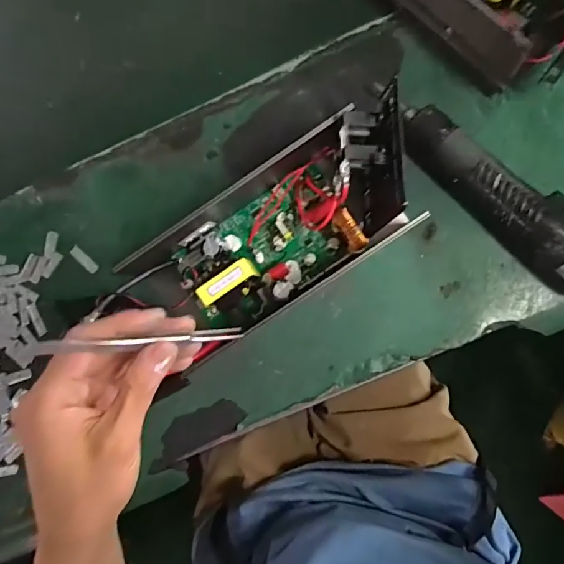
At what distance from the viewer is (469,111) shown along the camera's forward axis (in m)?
0.389

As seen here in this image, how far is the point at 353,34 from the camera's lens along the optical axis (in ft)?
1.314

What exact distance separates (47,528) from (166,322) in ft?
0.416

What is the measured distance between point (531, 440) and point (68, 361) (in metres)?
1.102

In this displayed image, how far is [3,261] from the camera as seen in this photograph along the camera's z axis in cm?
41.6

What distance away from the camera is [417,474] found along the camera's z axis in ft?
1.471

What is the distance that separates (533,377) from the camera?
1046 millimetres

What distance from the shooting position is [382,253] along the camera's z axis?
383 millimetres

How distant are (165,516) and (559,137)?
1.034 m

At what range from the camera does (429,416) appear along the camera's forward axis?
1.586 ft

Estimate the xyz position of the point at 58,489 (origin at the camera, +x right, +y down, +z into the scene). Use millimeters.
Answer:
(-118, 110, 238)

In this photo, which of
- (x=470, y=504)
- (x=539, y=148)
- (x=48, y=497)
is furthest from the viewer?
(x=470, y=504)

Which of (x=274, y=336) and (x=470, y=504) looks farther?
(x=470, y=504)

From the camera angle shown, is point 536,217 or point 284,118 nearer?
point 536,217

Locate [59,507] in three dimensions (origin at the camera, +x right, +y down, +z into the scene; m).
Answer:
(-0.119, 0.121, 0.240)

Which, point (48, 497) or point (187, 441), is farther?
point (187, 441)

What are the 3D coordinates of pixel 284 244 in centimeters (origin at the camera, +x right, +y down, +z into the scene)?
(0.2, -3.2, 38.2)

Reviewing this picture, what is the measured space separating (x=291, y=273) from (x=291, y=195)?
2.62 inches

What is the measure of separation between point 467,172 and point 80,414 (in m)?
0.323

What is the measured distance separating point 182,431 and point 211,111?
286mm

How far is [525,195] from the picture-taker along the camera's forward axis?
1.133 ft

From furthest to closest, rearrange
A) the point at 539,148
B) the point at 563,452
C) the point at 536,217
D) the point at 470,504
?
the point at 563,452 → the point at 470,504 → the point at 539,148 → the point at 536,217

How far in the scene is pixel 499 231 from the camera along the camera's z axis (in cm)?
36.0
